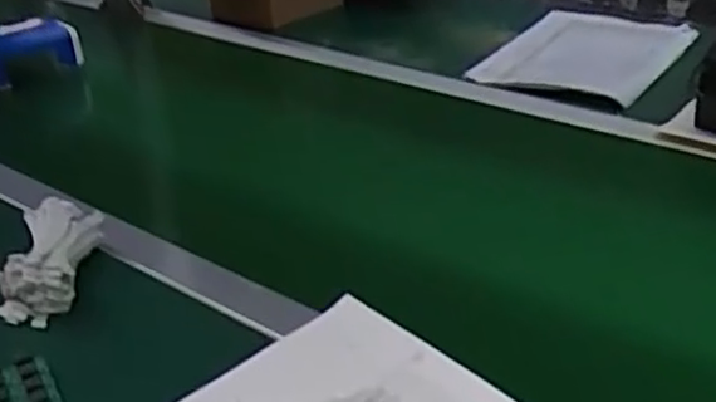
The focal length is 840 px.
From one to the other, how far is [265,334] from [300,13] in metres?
0.679

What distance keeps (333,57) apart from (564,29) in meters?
0.310

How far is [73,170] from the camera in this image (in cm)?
95.0

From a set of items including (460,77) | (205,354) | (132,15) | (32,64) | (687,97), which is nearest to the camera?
(205,354)

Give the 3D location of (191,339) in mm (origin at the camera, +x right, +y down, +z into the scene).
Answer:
(-122, 101, 618)

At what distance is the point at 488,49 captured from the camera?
105.8 centimetres

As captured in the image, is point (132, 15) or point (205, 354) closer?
point (205, 354)

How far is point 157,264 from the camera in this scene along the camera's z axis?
26.76 inches

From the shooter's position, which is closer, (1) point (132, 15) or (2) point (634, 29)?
(2) point (634, 29)

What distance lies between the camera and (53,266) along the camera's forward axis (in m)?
0.620

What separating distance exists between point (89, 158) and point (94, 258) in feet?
1.009

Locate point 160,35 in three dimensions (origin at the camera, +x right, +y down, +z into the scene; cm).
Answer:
(-28.6, -23.9, 121.6)

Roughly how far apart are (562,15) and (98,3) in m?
0.711

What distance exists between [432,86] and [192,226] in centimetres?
31.3

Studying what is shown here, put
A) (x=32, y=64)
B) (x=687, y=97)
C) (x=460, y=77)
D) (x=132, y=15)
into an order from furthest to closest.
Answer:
(x=132, y=15) > (x=32, y=64) > (x=460, y=77) > (x=687, y=97)

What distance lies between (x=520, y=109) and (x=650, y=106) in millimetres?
154

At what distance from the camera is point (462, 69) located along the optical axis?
100.1cm

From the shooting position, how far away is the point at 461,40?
3.496 ft

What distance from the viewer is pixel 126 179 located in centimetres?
94.8

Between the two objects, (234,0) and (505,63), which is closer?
(505,63)

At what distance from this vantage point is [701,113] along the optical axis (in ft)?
2.784

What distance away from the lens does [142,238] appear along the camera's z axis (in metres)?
0.716

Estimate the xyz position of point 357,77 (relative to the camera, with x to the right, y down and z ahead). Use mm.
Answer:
(-1, -150, 1017)
